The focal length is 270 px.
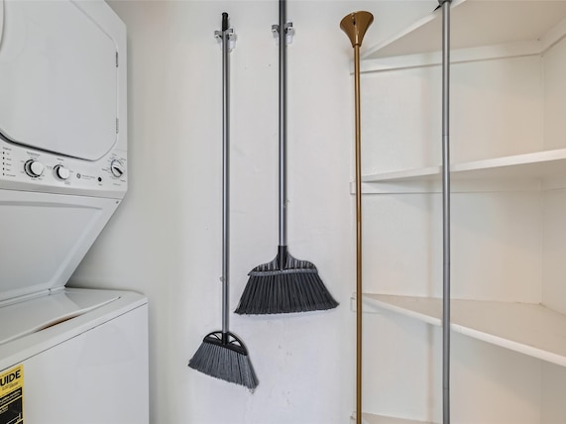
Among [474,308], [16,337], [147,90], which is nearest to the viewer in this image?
[16,337]

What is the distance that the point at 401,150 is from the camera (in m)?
0.98

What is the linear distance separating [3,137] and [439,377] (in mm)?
1441

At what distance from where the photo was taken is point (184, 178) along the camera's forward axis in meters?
1.06

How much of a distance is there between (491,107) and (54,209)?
1.39m

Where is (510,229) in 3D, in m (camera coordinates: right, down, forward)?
(0.75, 0.06, 0.91)

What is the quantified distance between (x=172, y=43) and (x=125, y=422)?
1326mm

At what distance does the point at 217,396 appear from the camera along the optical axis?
3.47 ft

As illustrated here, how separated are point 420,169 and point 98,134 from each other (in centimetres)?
98

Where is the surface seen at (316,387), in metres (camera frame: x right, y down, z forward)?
(0.12, 0.66, 1.02)

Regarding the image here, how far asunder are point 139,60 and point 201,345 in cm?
114

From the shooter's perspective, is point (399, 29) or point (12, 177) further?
point (399, 29)

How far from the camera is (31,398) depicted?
0.56m

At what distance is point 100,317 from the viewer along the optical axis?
75 centimetres

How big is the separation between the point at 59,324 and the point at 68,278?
0.44 meters

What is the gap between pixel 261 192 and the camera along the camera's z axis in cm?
103

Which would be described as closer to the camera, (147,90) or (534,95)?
(534,95)

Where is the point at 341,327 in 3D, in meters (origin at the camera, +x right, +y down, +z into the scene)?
(0.21, 0.43, 1.01)

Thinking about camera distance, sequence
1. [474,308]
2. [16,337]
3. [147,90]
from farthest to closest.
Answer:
[147,90] > [474,308] > [16,337]

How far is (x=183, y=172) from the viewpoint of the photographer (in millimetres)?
1056

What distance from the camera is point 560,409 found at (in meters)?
0.83

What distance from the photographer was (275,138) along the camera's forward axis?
1.02 m

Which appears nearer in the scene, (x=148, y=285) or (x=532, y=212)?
(x=532, y=212)
